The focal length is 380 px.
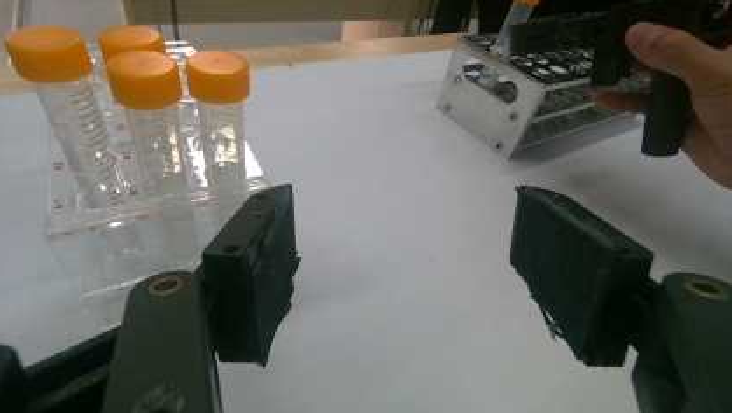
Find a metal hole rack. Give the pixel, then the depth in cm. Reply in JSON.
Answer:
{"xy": [494, 109], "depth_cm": 33.9}

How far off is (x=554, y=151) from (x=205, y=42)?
2164mm

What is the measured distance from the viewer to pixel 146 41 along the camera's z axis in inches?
5.26

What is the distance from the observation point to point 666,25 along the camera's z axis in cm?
23.5

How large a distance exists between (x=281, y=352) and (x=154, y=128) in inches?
4.53

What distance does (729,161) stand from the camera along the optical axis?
24.4cm

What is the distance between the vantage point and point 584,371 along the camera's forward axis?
20.0cm

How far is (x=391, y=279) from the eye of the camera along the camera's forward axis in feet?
0.740

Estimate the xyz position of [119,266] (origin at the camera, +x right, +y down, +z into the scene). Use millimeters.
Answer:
(-99, 24, 152)

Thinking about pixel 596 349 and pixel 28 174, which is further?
pixel 28 174

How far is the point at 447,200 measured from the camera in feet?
0.946

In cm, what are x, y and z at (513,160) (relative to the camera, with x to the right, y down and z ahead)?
(13.5, -4.2, 34.6)

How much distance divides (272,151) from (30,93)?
0.671 ft

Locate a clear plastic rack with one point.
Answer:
(126, 251)

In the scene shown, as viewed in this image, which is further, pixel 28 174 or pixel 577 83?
pixel 577 83

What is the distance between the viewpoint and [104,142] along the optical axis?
0.490 feet

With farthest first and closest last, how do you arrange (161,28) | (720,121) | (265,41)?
(265,41), (161,28), (720,121)

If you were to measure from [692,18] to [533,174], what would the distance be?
0.475ft

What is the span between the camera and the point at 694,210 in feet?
1.084
